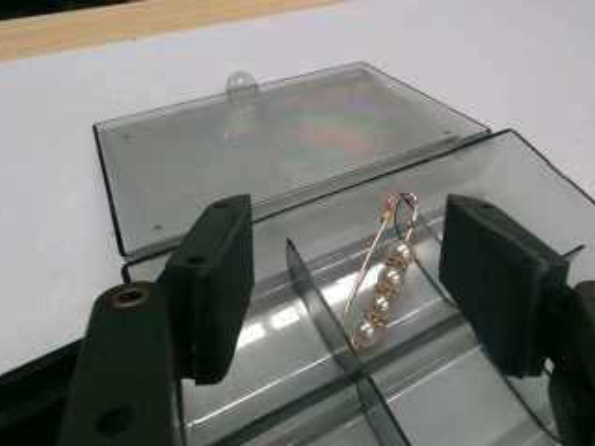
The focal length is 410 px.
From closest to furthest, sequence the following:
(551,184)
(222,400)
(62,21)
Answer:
1. (222,400)
2. (551,184)
3. (62,21)

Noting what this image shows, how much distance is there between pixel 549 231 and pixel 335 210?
10.4 centimetres

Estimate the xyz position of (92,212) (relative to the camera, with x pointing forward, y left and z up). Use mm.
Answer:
(208, 103, 5)

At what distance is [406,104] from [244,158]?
0.111m

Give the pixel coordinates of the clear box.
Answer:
[523,186]

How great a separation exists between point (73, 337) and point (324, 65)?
0.751 ft

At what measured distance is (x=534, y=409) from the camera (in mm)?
151

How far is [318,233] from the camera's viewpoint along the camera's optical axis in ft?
0.625

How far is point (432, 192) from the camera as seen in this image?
0.208 metres

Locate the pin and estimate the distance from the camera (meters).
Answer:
(391,279), 0.177 meters

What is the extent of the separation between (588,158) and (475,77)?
0.317 feet

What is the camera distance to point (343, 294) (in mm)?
182

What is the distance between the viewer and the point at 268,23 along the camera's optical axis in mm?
323

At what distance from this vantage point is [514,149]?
0.619ft

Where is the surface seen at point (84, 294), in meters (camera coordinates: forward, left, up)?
(0.182, 0.093, -0.031)

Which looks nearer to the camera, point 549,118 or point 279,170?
point 279,170

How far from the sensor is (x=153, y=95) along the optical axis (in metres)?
0.265

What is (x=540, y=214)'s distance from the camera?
0.188 metres

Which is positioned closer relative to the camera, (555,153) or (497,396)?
(497,396)
